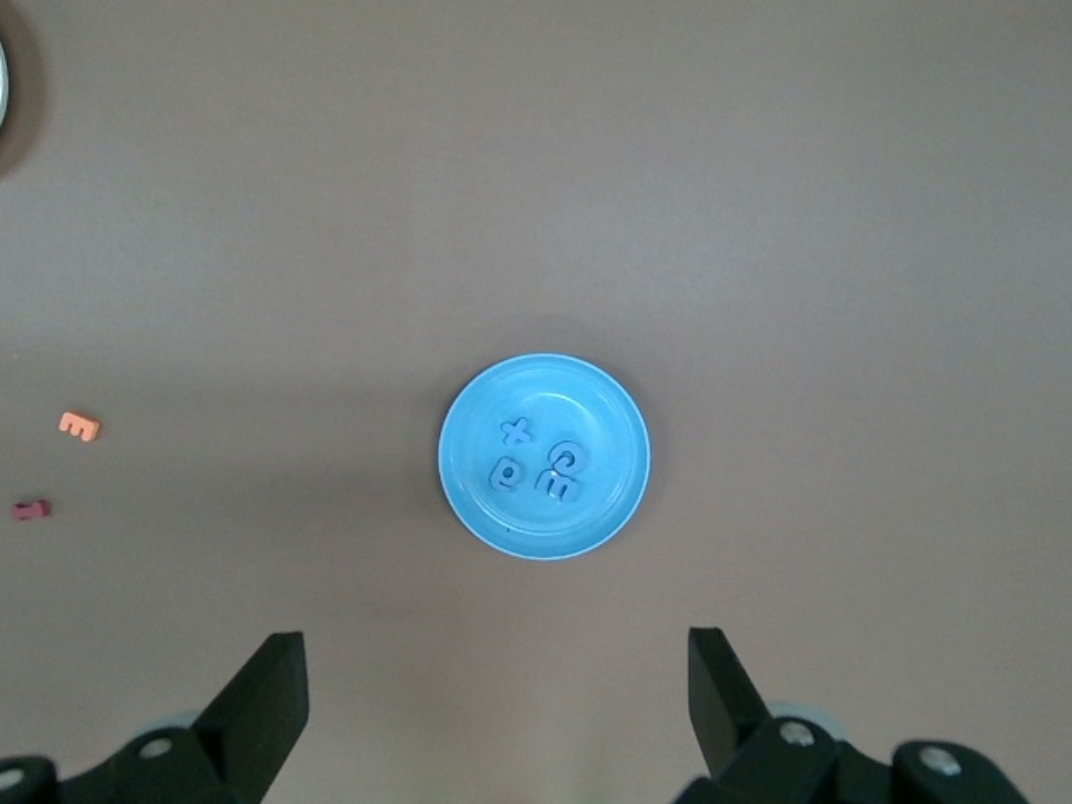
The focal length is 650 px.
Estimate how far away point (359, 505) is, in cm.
64.0
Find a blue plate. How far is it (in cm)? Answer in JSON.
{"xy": [553, 391], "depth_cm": 61.7}
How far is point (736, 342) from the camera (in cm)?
61.1
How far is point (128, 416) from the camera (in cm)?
63.2
